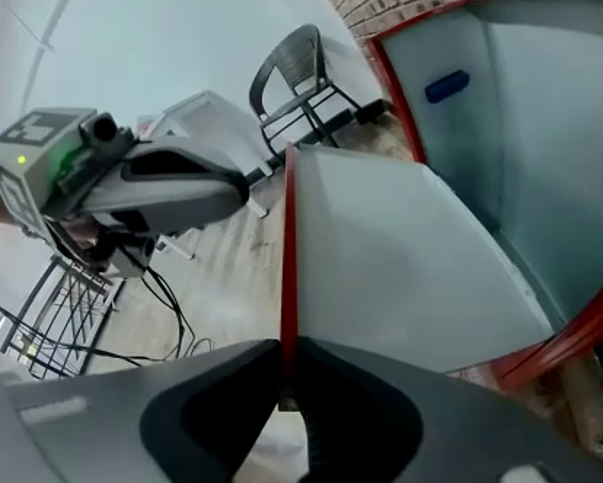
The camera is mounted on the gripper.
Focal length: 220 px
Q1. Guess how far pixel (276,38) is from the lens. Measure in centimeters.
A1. 94.1 cm

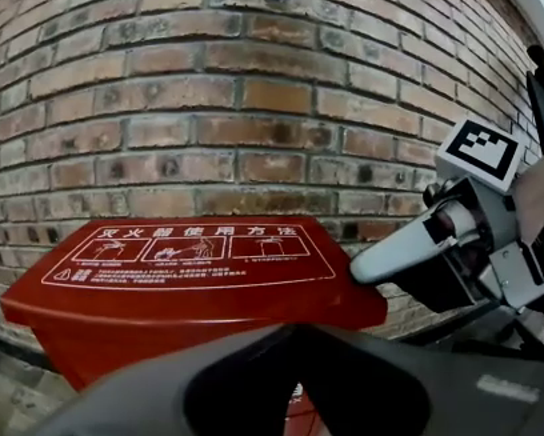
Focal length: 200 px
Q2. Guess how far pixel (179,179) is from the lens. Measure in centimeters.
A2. 31.7 cm

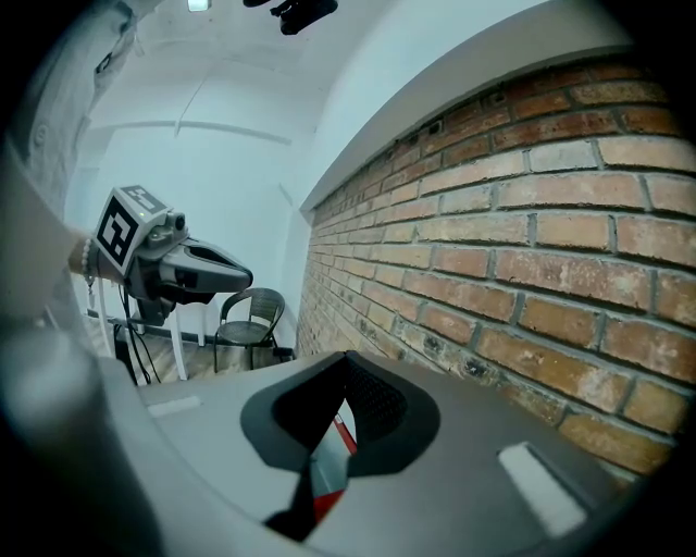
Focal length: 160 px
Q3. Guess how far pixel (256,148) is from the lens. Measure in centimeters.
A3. 120.3 cm

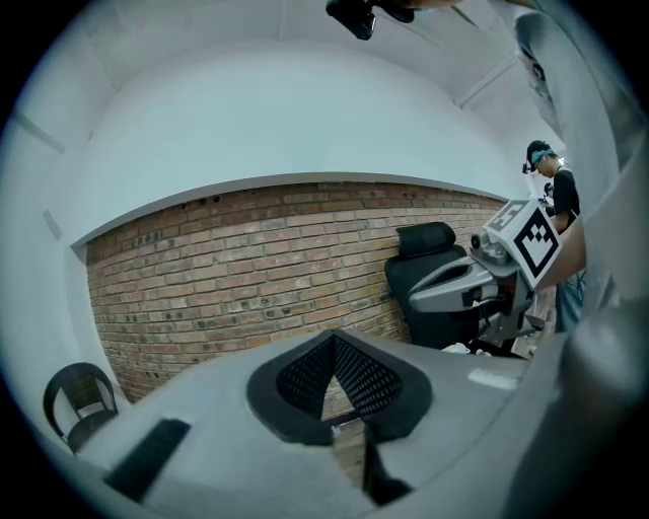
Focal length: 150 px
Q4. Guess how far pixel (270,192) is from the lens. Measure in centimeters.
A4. 68.9 cm

